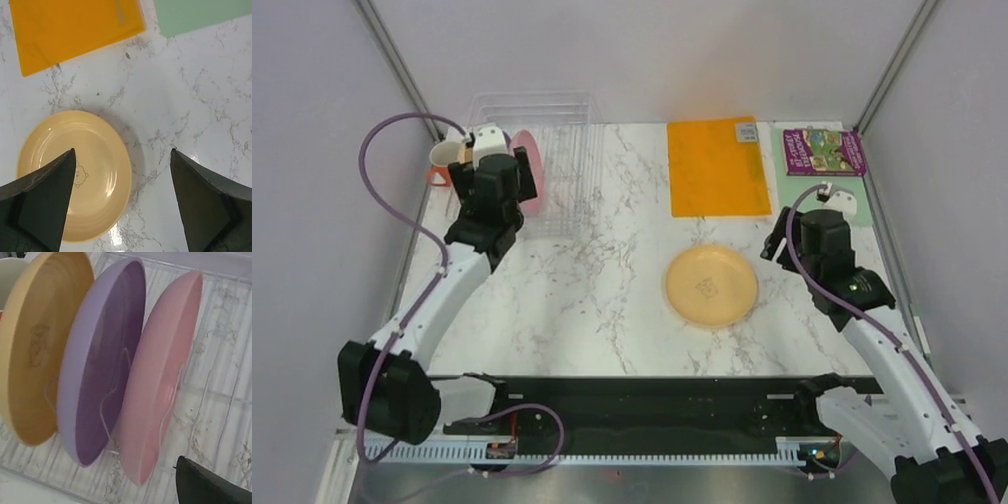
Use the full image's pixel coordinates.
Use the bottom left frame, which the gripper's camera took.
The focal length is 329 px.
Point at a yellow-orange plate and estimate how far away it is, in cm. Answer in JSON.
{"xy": [35, 351], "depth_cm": 33.1}
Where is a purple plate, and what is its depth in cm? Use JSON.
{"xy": [98, 367], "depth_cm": 30.5}
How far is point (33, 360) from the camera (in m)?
0.333
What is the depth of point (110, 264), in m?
0.508
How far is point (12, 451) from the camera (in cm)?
41.0
